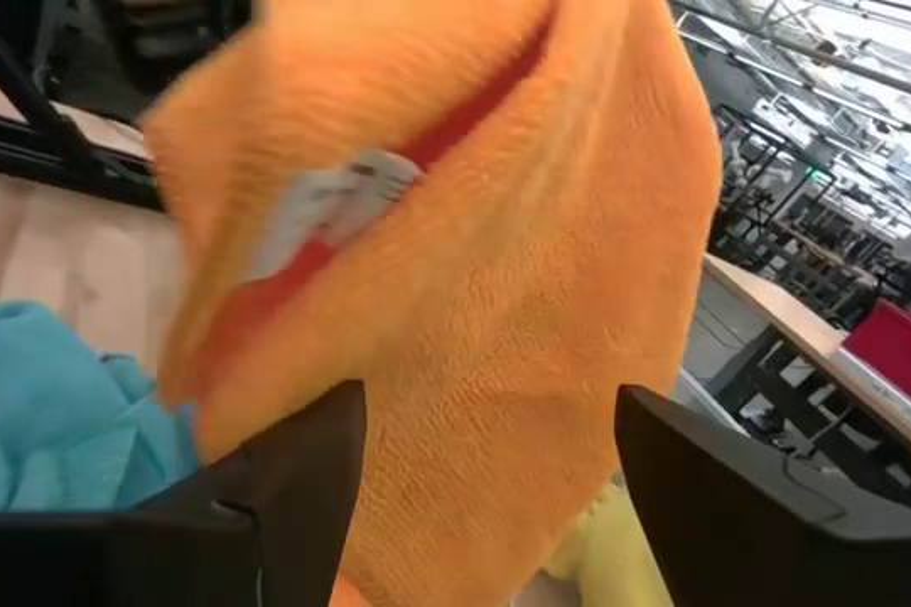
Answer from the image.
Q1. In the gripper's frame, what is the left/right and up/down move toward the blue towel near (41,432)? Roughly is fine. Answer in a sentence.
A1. Aligning the claw with the blue towel near (41,432) in the gripper's own frame takes 21 cm to the left and 10 cm down.

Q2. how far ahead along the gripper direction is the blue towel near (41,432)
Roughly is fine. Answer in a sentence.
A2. The forward distance from the fingertips along the gripper's pointing direction to the blue towel near (41,432) is 13 cm.

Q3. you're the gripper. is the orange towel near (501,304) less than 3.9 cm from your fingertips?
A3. Yes

